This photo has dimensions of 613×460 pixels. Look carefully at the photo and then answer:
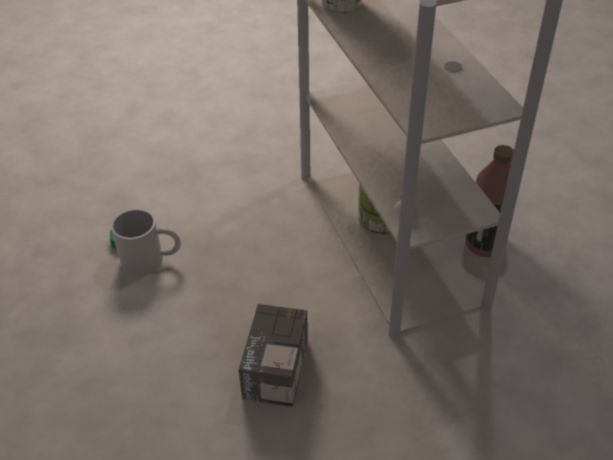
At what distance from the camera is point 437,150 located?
4.019 feet

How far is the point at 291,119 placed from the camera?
63.13 inches

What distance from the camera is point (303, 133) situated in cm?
139.0

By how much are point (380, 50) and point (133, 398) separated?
0.601m

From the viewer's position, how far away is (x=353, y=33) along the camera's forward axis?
113.0 centimetres

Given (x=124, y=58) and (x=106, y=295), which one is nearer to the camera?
(x=106, y=295)

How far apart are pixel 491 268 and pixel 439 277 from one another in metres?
0.125

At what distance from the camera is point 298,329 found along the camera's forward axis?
1.125m

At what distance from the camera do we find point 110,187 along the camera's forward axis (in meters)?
1.461

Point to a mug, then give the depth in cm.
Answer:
(143, 247), 126.2 cm

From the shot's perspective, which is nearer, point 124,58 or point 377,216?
point 377,216

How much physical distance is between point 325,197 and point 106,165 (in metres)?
0.426

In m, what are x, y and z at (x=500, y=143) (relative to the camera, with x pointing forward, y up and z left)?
(1.539, 0.168, -0.376)

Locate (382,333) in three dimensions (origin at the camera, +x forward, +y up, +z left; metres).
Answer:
(1.209, -0.158, -0.116)

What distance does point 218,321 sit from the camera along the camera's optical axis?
48.44 inches

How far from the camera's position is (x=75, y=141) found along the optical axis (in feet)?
5.121

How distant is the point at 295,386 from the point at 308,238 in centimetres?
31.9

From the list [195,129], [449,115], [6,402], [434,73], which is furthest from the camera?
[195,129]
